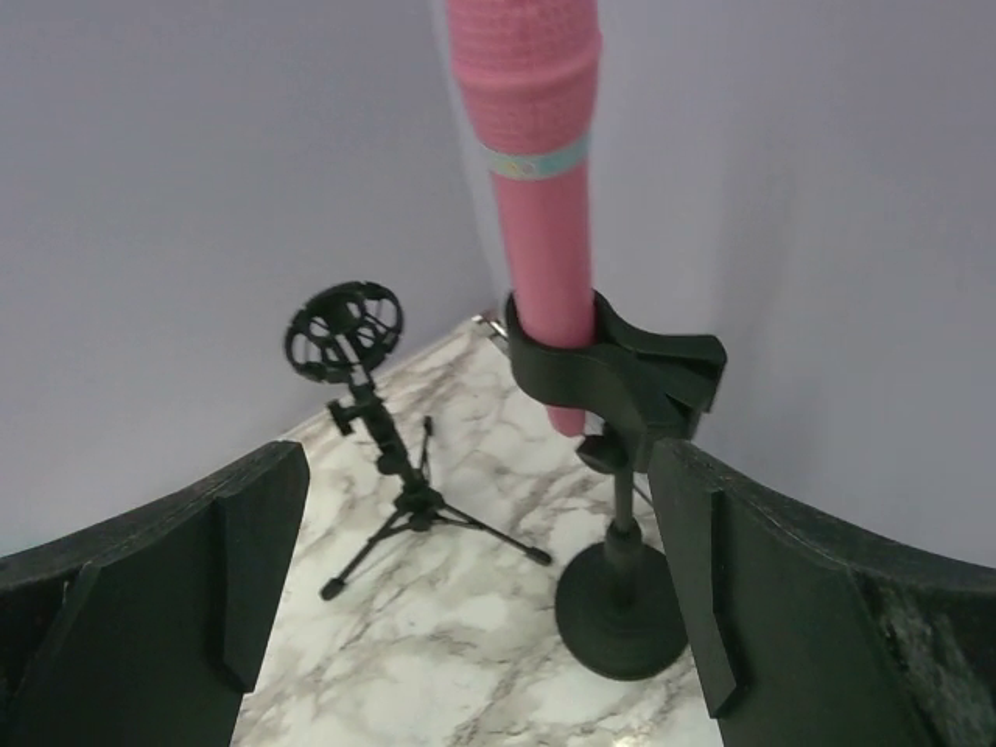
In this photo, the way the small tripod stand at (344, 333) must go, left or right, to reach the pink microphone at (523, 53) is right.
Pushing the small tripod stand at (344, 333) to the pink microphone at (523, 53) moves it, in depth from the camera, closer
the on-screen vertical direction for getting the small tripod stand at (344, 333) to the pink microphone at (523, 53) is up
